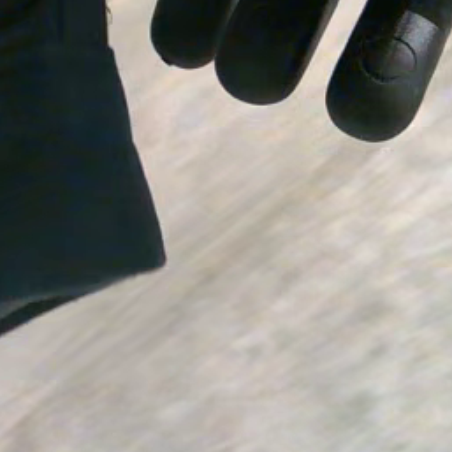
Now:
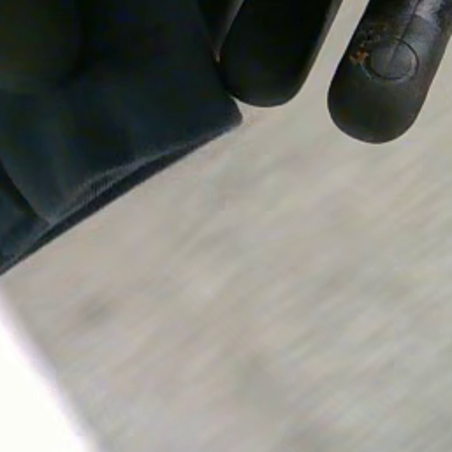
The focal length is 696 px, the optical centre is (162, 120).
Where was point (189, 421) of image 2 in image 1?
out of view
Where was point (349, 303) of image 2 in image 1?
out of view
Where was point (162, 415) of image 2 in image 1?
out of view
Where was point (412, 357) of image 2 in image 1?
out of view
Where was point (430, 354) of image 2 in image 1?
out of view
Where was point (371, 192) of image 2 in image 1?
out of view
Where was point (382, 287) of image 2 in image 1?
out of view
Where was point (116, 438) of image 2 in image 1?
out of view
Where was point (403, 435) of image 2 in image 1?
out of view
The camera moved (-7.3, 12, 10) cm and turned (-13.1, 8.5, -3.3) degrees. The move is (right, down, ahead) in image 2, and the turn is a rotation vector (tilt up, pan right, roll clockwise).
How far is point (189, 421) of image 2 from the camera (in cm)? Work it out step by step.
In image 1: out of view, so can't triangulate
Depth ≈ 60.1 cm
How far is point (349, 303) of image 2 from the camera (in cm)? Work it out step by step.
In image 1: out of view, so can't triangulate
Depth ≈ 56.2 cm
